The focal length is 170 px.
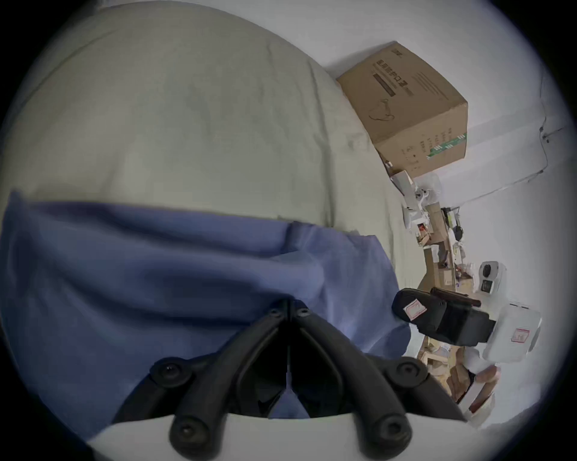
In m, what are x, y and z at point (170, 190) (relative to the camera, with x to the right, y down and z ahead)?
(-0.079, -0.028, 0.095)

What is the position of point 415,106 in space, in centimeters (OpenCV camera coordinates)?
(52.3, -51.6, 44.6)

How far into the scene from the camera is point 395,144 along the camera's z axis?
0.59 metres

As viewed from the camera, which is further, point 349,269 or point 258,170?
point 349,269

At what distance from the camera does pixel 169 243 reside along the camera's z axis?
0.09 metres

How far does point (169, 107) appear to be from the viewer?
3.95 inches

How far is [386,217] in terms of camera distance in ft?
1.24

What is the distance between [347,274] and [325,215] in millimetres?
72

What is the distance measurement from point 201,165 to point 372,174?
420mm

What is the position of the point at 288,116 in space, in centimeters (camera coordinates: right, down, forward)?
(0.0, -16.6, 21.2)

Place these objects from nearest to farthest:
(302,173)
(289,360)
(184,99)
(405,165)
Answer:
(289,360), (184,99), (302,173), (405,165)

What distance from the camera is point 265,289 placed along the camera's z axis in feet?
0.36

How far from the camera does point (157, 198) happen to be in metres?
0.09

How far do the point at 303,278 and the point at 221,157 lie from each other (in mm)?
118

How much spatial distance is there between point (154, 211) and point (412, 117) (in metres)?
0.83

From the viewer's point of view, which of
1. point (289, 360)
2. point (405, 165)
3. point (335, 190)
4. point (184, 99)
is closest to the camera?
point (289, 360)

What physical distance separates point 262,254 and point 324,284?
62mm

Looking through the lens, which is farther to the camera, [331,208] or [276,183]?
[331,208]

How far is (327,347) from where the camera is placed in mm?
60

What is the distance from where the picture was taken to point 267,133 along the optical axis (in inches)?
6.76

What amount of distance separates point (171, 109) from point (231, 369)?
187 millimetres

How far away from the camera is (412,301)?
13.7cm

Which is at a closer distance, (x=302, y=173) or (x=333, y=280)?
(x=333, y=280)
